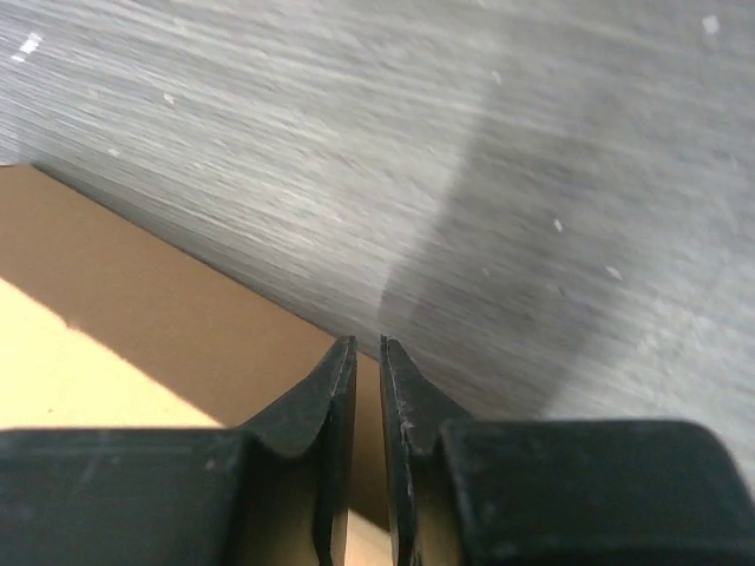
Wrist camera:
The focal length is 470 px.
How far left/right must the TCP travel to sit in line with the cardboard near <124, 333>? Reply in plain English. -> The left-right offset of the cardboard near <124, 333> with respect to the end effector is 79 millimetres to the left.
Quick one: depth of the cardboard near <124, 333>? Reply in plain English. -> The scene depth at the cardboard near <124, 333> is 151 millimetres.
